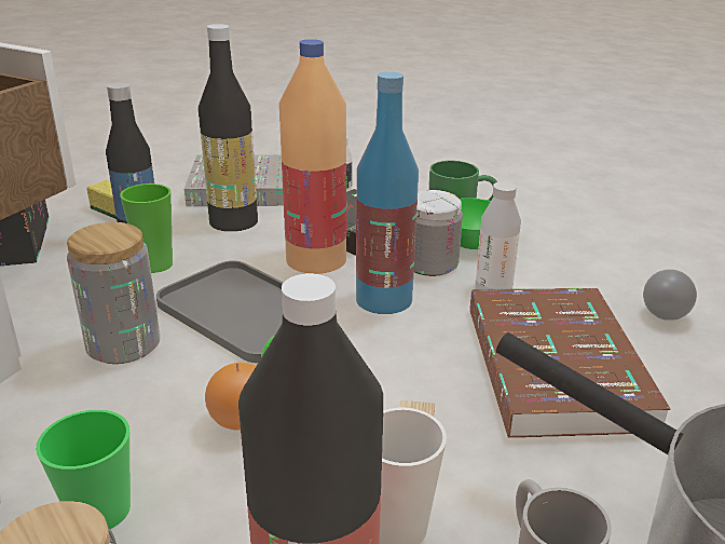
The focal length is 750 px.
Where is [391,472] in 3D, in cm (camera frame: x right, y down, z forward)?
(2.3, 15.8, 59.1)

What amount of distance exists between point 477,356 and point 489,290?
10.9 centimetres

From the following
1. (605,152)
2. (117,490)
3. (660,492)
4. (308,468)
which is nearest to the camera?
(308,468)

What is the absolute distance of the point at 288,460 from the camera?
42.9cm

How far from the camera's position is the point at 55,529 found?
1.747 ft

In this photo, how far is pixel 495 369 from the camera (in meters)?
0.826

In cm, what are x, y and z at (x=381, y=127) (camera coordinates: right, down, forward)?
(2.2, -16.9, 87.8)

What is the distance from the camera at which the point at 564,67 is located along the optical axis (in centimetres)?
213.0

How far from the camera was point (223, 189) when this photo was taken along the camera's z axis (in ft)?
3.753

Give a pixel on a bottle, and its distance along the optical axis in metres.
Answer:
(498,240), 0.969 metres

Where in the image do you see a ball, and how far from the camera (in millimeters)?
(669, 295), 928 millimeters

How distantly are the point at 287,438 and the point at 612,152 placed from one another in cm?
127.5

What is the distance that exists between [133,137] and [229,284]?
0.816ft

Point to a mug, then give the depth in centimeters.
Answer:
(559, 516), 60.6 centimeters

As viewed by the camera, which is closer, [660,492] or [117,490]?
[660,492]

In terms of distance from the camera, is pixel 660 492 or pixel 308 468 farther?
pixel 660 492

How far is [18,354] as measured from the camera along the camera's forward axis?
87.5 centimetres

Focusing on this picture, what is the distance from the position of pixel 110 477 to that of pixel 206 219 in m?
0.633

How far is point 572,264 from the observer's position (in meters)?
1.097

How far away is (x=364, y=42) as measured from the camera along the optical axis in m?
2.339

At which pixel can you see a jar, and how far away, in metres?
(437, 232), 1.023 metres
